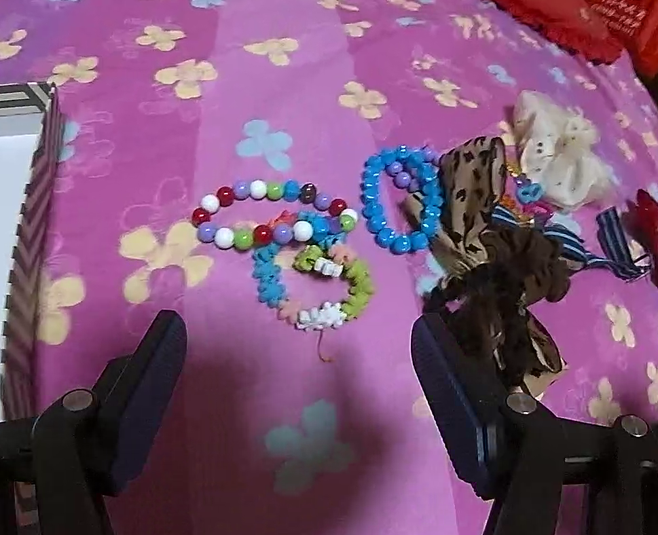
<question>Need depth of point (188, 218) from the camera. Tell me briefly.</question>
<answer>Close to 198 mm.</answer>
<question>I'm wondering how far point (527, 349) is from point (174, 79). Tell me briefly.</question>
<answer>261 mm</answer>
<question>point (532, 28) further from lens than point (256, 285)</question>
<answer>Yes.</answer>
<question>Tell me the distance from the viewpoint to point (583, 81). Answer in a sentence.</question>
<answer>Point (583, 81) sits about 506 mm away.</answer>
<question>Which is at less depth: point (617, 220) or point (527, 349)? Answer in a sentence.</question>
<answer>Point (527, 349) is in front.</answer>
